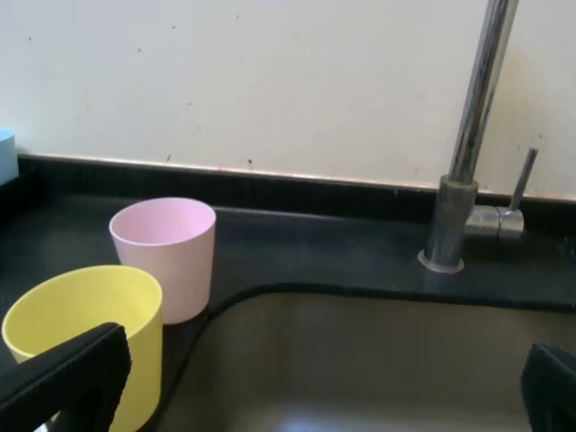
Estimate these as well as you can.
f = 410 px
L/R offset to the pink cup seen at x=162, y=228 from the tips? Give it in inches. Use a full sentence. The lateral offset of the pink cup seen at x=162, y=228 from the gripper fingertips is 5.4 inches left.
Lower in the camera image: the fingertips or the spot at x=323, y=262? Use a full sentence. The fingertips are lower in the camera image.
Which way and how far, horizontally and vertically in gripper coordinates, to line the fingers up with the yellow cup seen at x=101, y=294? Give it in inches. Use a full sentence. Aligning the claw with the yellow cup seen at x=101, y=294 in the gripper's own frame takes 5.7 inches left and 3.7 inches down.
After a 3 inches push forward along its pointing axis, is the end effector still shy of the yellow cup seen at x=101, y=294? Yes
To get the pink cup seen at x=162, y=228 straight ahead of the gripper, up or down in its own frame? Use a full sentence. To aim directly at the pink cup seen at x=162, y=228, the end effector must shift, in its own frame, down.
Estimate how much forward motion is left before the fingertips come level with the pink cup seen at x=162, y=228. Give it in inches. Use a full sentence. The forward distance from the fingertips along the gripper's pointing direction to the pink cup seen at x=162, y=228 is 8.3 inches.
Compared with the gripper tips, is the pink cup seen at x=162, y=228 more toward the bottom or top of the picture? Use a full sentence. The pink cup seen at x=162, y=228 is closer to the top edge than the gripper tips.
